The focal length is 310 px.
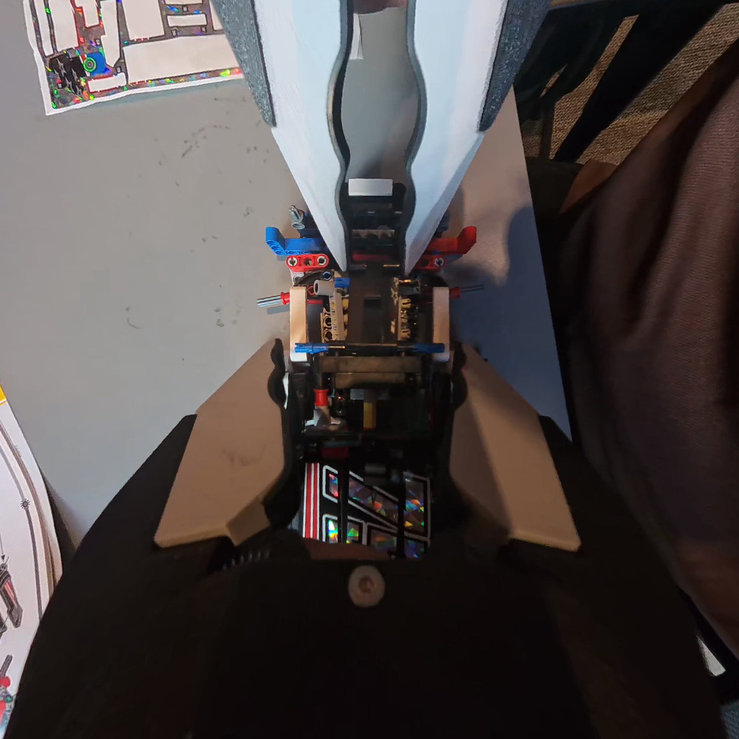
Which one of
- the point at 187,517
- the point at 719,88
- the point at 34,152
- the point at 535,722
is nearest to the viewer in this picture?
the point at 535,722

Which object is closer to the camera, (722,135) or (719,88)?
(722,135)

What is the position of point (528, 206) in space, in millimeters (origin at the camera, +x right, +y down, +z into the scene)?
(100, -103, 195)

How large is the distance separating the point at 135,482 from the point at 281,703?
0.055 metres

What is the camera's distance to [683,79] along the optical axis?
2.698 ft

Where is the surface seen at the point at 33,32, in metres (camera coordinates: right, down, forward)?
(-0.208, -0.209, 0.192)

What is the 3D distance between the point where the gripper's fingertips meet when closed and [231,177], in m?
0.144

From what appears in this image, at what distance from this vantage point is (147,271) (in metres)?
0.198

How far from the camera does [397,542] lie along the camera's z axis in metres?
0.132

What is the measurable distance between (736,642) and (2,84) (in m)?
0.496

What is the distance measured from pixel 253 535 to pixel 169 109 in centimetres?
25.6

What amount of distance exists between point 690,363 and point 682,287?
3.8 centimetres

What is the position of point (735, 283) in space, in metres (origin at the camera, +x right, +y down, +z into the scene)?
(0.162, -0.038, 0.137)

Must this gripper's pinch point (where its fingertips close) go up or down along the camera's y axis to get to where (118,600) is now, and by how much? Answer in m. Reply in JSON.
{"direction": "down", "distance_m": 0.053}

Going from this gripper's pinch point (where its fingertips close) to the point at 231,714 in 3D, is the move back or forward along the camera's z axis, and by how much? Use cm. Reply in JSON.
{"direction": "back", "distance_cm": 11.4}

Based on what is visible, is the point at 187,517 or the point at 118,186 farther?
the point at 118,186

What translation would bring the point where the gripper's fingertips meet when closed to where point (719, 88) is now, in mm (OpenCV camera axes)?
(186, -135, 13)

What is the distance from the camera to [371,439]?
134 millimetres

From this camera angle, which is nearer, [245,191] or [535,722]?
[535,722]

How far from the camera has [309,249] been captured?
17.8 centimetres

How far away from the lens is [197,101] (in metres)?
0.194

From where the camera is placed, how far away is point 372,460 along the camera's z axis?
0.132 metres

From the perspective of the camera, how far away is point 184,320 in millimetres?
200

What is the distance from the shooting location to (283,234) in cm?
19.8

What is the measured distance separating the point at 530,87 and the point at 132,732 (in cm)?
94.2

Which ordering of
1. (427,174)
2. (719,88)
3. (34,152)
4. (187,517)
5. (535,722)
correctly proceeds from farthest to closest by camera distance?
(34,152)
(719,88)
(427,174)
(187,517)
(535,722)

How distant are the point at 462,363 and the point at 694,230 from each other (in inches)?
5.65
